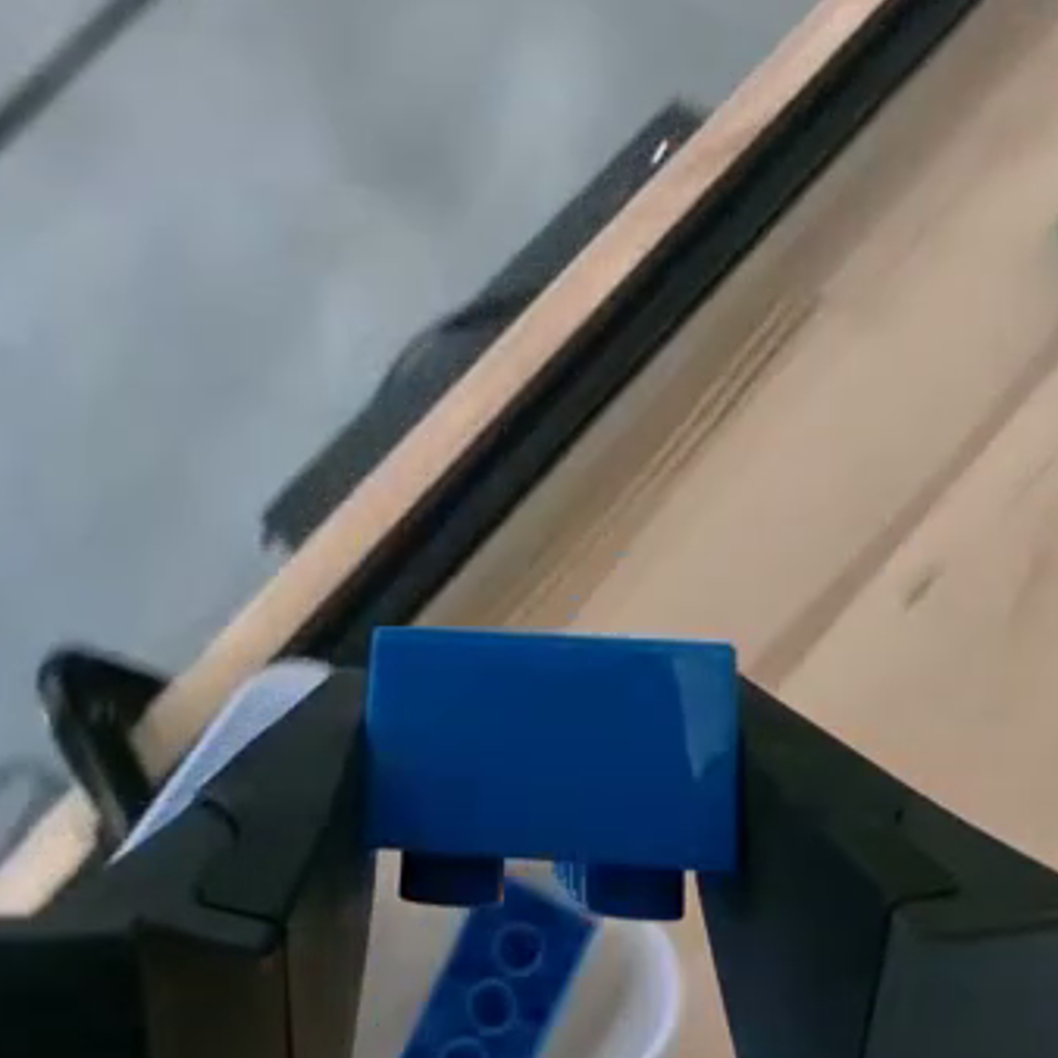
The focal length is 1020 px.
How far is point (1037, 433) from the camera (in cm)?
30.0
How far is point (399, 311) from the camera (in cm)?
140.8
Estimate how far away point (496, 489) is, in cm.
31.3
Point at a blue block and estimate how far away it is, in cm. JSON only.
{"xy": [524, 943], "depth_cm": 26.1}
